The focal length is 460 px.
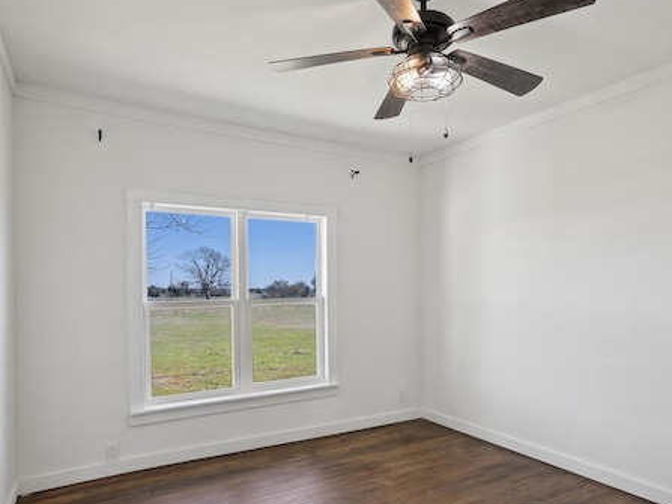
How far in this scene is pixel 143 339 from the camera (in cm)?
364

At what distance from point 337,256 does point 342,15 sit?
238 centimetres

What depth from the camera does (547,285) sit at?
11.4 ft

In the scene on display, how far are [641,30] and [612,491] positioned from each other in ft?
9.19

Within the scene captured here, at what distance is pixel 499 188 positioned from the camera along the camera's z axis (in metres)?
3.96

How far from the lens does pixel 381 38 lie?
2.57 m

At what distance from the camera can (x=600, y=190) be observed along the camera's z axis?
10.3 feet

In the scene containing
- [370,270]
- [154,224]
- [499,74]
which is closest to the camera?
[499,74]

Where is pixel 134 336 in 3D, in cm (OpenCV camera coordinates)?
(-149, 64, 357)

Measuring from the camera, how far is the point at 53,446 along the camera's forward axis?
325 centimetres

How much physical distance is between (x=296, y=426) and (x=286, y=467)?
628 millimetres

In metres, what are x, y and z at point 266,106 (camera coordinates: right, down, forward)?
(-0.50, -1.08, 3.60)

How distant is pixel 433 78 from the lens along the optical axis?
222 centimetres

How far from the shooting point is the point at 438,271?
463cm

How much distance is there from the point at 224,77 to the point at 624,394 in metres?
3.35

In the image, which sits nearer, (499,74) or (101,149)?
(499,74)

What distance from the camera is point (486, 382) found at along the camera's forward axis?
3.99m

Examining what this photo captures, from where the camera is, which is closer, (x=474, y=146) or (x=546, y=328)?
(x=546, y=328)

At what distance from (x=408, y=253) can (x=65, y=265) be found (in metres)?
2.99

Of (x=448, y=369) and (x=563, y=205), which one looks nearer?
(x=563, y=205)

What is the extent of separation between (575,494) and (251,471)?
226cm

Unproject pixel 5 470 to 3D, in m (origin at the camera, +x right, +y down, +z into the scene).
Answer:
(-1.88, 1.25, 2.74)

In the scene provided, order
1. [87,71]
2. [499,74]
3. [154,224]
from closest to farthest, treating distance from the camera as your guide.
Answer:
[499,74] → [87,71] → [154,224]
